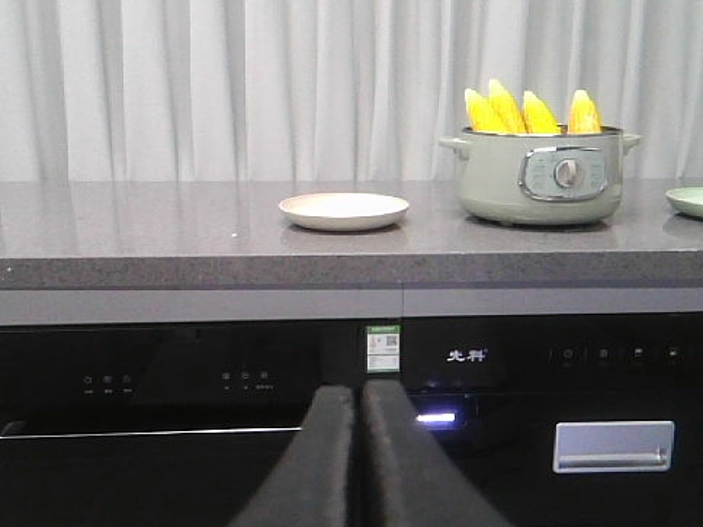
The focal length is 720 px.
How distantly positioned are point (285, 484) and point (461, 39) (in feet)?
4.802

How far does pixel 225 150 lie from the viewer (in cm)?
149.1

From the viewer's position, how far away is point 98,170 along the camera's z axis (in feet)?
4.915

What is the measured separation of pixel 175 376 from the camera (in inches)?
36.86

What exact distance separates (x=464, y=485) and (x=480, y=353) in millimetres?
886

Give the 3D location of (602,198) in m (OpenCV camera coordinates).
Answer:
(0.350, -0.091, 1.004)

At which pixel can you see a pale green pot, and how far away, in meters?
(542, 177), 0.979 meters

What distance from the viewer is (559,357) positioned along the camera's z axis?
0.958 meters

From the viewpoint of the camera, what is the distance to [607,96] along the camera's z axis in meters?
1.496

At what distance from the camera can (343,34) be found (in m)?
1.433

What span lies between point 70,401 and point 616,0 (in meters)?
1.247

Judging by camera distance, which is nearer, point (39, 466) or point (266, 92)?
point (39, 466)

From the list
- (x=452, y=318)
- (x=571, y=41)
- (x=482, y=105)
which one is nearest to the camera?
(x=452, y=318)

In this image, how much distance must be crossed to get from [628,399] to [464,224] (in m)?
0.329

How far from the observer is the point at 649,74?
148.9 cm

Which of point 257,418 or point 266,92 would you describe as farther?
point 266,92

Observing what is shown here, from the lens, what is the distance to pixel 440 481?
0.281 feet

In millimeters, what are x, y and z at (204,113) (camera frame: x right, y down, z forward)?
(-300, -305, 1467)

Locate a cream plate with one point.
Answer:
(344,211)
